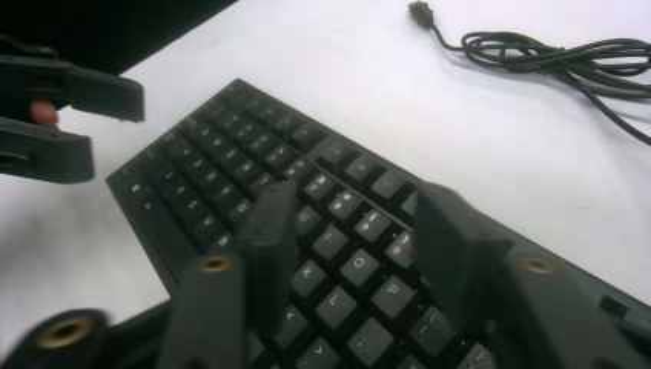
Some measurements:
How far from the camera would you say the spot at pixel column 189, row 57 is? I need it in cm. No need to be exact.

37 centimetres

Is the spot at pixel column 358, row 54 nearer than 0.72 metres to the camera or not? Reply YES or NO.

YES

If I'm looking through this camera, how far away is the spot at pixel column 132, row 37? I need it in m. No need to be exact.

0.44 metres

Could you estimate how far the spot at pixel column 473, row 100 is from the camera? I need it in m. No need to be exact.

0.22 metres

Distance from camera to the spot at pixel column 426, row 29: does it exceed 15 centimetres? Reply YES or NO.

YES

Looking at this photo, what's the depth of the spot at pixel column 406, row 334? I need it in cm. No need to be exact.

12 centimetres

